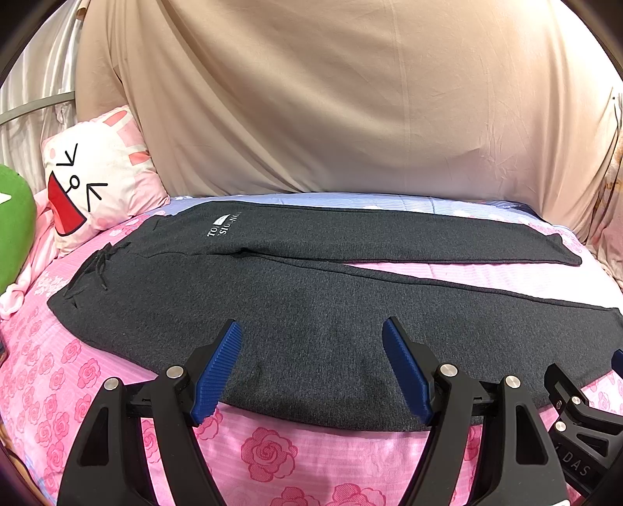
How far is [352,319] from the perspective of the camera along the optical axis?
21.2 centimetres

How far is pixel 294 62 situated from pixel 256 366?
0.463 meters

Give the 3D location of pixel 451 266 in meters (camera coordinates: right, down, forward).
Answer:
(0.190, 0.009, 0.298)

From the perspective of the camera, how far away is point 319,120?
0.401 m

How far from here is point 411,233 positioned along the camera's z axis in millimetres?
369

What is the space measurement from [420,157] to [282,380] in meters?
0.462

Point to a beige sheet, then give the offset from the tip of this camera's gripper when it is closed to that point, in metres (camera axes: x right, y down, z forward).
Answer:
[351, 97], offset (0.066, -0.325, 0.226)

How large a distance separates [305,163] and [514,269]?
0.459m

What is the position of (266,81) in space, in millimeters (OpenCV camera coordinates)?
(-89, -335, 355)

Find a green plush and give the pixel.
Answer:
[16,230]

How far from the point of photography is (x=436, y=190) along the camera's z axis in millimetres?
485

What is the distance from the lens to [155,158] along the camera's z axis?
537 mm

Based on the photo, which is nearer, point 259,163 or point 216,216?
point 216,216

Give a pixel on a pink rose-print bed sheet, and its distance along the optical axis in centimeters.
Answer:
(269, 450), 11.7 centimeters

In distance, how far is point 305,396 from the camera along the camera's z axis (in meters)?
0.152

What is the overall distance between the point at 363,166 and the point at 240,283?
1.172ft

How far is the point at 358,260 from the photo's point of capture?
31.2cm

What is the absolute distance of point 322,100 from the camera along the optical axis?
1.210 feet

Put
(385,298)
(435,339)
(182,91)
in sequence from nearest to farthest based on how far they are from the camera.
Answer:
(435,339), (385,298), (182,91)

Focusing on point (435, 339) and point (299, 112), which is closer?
point (435, 339)
